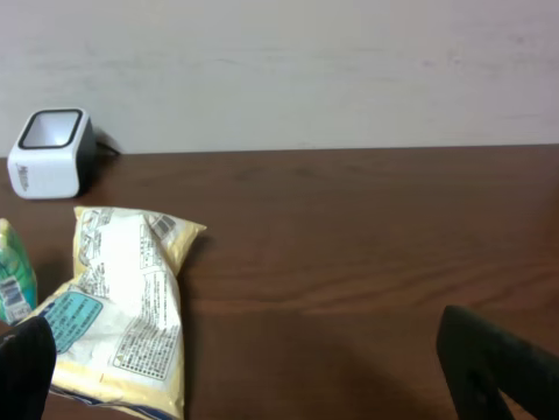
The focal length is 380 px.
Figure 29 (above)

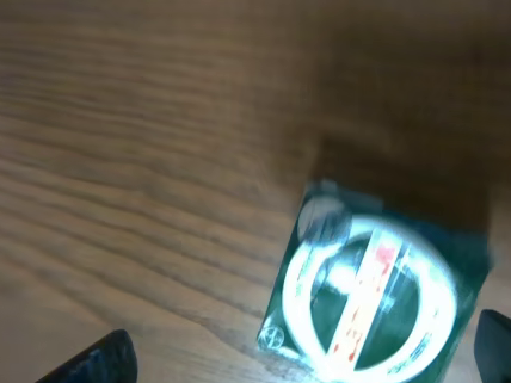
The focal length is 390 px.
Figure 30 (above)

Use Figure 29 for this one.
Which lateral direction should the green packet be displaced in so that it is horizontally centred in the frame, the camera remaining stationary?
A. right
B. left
A
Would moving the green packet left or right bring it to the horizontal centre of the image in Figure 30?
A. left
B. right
A
